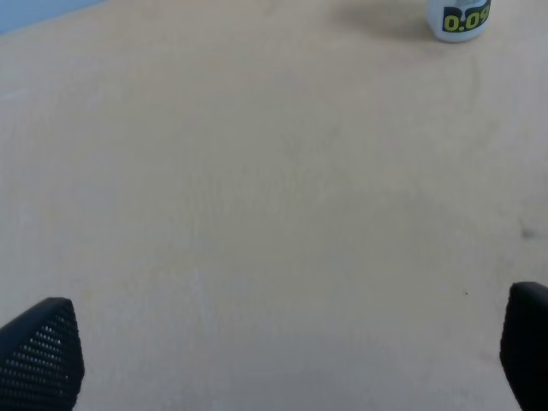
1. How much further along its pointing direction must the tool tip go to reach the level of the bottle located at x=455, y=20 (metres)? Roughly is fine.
0.40 metres
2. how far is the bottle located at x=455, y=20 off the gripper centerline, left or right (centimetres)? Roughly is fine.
Right: 16 centimetres
